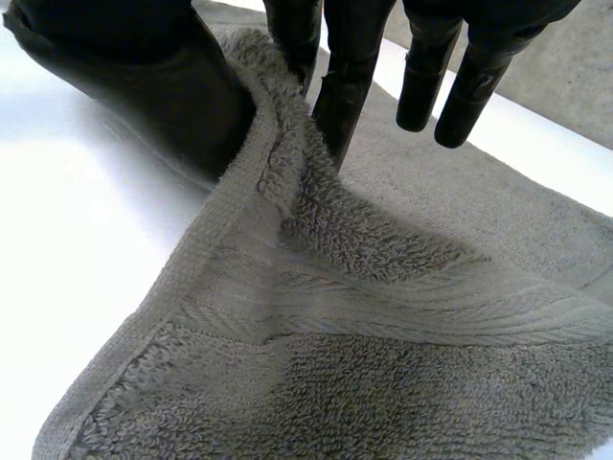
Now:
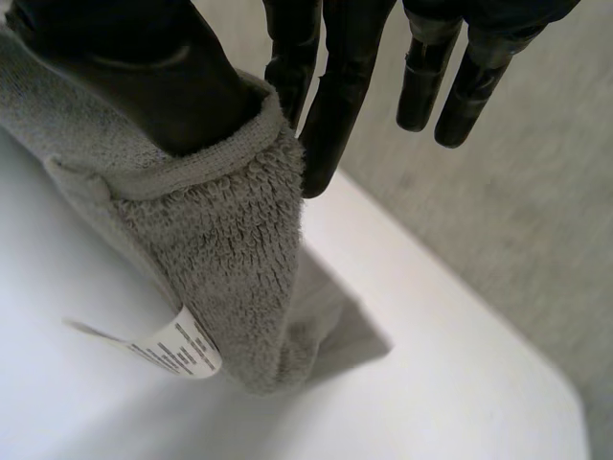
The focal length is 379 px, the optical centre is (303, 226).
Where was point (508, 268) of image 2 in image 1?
out of view
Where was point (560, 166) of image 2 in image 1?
out of view
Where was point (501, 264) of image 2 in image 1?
out of view
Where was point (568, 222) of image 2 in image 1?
out of view
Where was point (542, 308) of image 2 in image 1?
out of view
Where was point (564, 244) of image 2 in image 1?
out of view
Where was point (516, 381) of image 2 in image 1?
out of view
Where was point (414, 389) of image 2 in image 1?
out of view
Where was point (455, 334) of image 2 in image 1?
out of view
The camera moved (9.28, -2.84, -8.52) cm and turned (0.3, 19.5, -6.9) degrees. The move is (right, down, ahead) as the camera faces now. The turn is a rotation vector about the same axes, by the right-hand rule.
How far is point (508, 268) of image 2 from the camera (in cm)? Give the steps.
Match in image 1: out of view, so can't triangulate
Estimated depth ≈ 63.6 cm
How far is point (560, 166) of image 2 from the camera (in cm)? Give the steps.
Match in image 1: out of view, so can't triangulate
Estimated depth ≈ 56.8 cm
